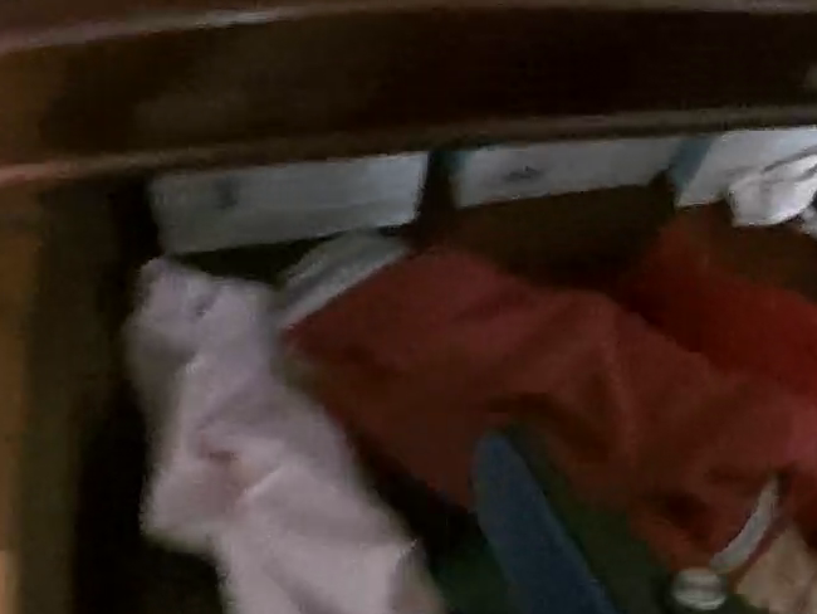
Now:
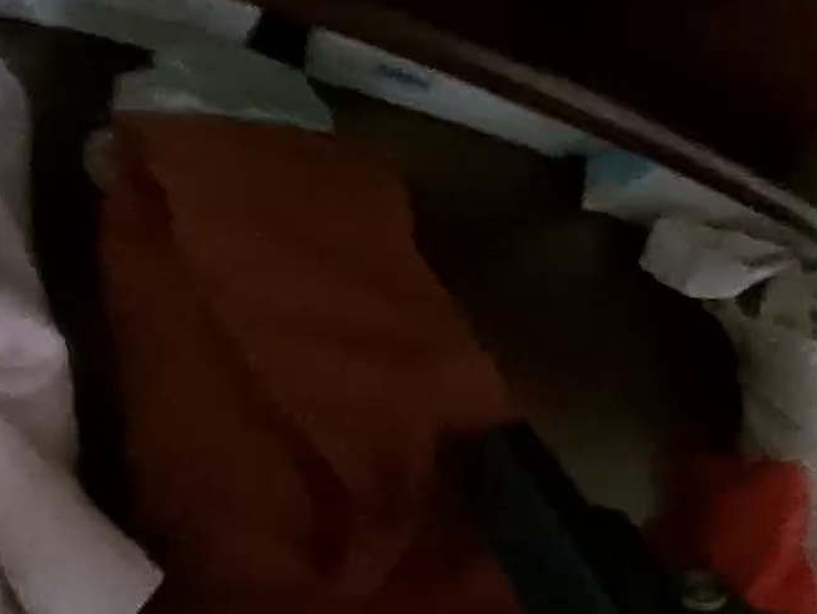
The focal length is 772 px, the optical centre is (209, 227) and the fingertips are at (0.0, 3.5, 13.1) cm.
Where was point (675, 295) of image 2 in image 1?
[768, 228]
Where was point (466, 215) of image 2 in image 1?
[597, 245]
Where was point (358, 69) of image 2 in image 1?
[494, 183]
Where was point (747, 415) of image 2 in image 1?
out of view
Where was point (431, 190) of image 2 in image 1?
[567, 244]
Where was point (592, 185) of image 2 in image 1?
[678, 189]
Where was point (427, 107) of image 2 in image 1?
[549, 189]
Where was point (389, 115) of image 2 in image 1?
[527, 206]
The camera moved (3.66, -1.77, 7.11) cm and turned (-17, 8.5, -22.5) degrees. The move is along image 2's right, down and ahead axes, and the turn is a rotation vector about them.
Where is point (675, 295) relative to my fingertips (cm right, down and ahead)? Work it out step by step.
Match in image 1: (768, 228)
Lens distortion: too large to triangulate
Depth: about 19.8 cm
Right of the camera: about 13.8 cm
Down from the camera: about 2.0 cm
Offset = (right, down, depth) - fingertips = (13.8, 2.0, 19.8) - (0.0, 3.5, 13.1) = (13.8, -1.5, 6.7) cm
Between the fingers? no
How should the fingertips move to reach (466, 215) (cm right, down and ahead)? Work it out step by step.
Match in image 1: (597, 245)
Lens distortion: too large to triangulate
Depth: about 18.7 cm
Right of the camera: about 6.5 cm
Down from the camera: about -0.3 cm
Offset = (right, down, depth) - fingertips = (6.5, -0.3, 18.7) - (0.0, 3.5, 13.1) = (6.5, -3.8, 5.6) cm
Between the fingers? no
